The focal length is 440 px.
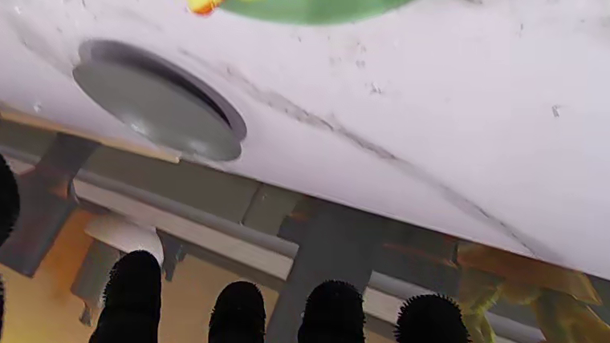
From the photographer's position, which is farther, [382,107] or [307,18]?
[382,107]

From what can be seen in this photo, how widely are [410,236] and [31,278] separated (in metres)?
0.57

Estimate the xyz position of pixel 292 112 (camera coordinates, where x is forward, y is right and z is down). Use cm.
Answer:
(34.9, -1.2, -4.5)

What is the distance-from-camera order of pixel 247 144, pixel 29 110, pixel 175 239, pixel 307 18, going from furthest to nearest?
pixel 29 110 → pixel 175 239 → pixel 247 144 → pixel 307 18

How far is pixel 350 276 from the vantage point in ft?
1.66

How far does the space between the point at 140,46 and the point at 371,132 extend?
0.19 meters

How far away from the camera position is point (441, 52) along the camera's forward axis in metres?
0.23

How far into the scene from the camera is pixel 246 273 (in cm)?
54.2

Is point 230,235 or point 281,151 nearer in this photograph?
point 281,151

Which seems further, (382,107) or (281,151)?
(281,151)

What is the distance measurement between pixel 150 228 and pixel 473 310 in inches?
16.29

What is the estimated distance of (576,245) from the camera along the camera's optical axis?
38.3cm

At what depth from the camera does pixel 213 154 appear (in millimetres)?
471

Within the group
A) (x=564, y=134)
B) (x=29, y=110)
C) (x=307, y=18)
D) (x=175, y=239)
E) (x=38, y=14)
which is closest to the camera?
(x=307, y=18)

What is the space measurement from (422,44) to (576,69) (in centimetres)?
6.2

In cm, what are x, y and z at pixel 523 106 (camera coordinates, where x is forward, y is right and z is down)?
(24.8, 10.5, -3.1)

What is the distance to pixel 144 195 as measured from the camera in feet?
2.07

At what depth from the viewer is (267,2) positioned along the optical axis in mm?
207

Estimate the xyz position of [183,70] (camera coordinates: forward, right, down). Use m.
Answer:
(0.350, -0.099, -0.082)

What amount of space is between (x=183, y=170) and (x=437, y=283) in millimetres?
366

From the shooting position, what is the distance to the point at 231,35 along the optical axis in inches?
11.11

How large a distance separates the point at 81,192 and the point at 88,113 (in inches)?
5.58

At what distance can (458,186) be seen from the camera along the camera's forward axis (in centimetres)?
36.3
